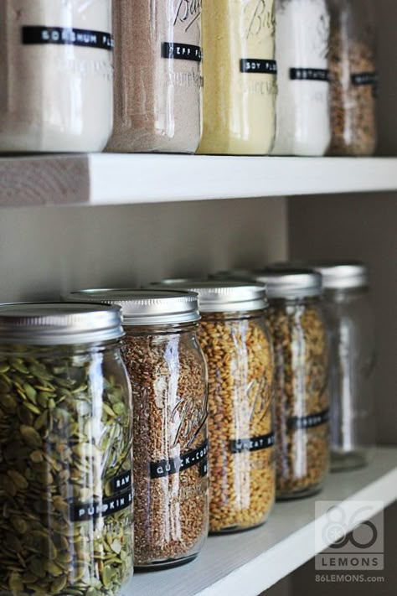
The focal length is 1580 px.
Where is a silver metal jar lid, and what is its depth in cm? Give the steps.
Pixel: (147, 305)
Edge pixels: (69, 295), (198, 312)
Apparent size = √((198 − 69)² + (312 − 295)²) = 130 px
Physical size ≈ 8.4 cm
Distance from the camera = focal length × physical size / apparent size = 1580 × 8.4 / 130 = 102.1 cm
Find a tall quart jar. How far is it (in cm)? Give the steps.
Pixel: (166, 422)
Edge pixels: (156, 292), (176, 563)
Apparent size = √((176 − 156)² + (563 − 292)²) = 272 px
Physical size ≈ 17.5 cm
Distance from the camera = focal length × physical size / apparent size = 1580 × 17.5 / 272 = 101.7 cm
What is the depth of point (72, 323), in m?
0.923
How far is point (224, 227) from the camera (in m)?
1.328
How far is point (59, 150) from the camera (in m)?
0.868
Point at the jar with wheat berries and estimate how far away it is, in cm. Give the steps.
Pixel: (238, 401)
Edge pixels: (230, 282), (245, 529)
Apparent size = √((245 − 230)² + (529 − 282)²) = 247 px
Physical size ≈ 17.2 cm
Distance from the camera = focal length × physical size / apparent size = 1580 × 17.2 / 247 = 110.0 cm
